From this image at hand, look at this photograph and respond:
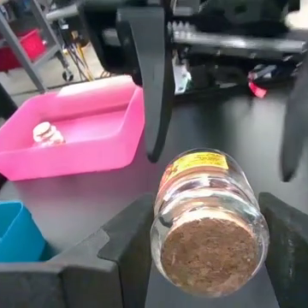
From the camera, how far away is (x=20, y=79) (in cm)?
334.5

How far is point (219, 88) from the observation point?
0.514 m

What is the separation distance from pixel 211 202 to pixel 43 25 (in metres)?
3.431

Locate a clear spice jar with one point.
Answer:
[208, 213]

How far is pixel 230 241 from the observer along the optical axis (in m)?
0.078

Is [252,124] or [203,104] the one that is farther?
[203,104]

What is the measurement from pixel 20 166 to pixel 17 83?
128.23 inches

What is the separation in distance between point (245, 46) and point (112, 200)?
0.289 m

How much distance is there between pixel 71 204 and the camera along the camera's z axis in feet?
1.352

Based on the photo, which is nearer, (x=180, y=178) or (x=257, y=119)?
(x=180, y=178)

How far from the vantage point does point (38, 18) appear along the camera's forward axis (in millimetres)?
2973

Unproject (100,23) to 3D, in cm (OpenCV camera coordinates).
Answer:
(-3.2, -7.9, 17.2)

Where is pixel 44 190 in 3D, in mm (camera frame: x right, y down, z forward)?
(-171, 58, 457)

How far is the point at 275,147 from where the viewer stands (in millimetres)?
370

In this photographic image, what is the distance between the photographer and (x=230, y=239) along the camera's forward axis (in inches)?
3.06

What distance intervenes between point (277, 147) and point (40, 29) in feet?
10.747

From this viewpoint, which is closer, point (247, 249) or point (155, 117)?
point (247, 249)

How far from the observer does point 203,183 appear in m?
0.091
